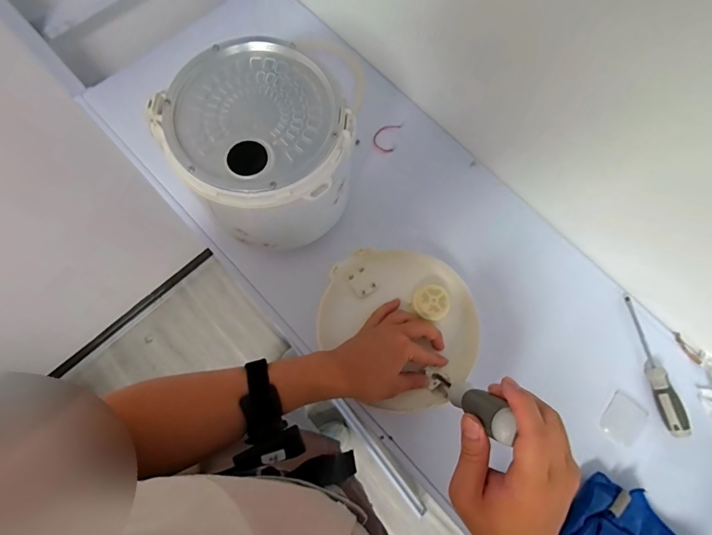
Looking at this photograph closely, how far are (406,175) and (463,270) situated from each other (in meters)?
0.173

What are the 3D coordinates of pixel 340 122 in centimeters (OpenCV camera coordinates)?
(-1.7, -15.3, 41.5)

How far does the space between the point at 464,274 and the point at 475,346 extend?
11.8 centimetres

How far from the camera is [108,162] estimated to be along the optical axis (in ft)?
3.550

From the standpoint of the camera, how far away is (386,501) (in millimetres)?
1352

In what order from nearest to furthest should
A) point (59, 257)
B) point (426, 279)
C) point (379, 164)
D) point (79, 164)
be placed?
point (426, 279)
point (379, 164)
point (79, 164)
point (59, 257)

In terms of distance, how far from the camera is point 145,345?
5.019ft

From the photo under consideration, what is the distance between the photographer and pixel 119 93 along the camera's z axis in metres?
0.672

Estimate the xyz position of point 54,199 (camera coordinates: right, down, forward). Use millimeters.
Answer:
(-791, -177, 1029)

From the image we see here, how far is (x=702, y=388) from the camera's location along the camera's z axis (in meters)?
0.546

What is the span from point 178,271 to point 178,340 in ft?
0.898

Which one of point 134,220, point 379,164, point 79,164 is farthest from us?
point 134,220

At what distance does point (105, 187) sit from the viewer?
1.112 m

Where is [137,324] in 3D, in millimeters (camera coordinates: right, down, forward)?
(-860, 226, 1542)

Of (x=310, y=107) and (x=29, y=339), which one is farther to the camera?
(x=29, y=339)

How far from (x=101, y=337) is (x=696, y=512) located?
1.700 m

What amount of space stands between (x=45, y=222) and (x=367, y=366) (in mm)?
1075

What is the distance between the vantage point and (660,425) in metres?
0.525

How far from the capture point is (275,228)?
1.670 ft

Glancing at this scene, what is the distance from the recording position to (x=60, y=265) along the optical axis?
1144 millimetres

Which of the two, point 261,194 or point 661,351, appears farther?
point 661,351

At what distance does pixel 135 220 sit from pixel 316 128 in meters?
1.071

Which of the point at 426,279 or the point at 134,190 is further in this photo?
the point at 134,190
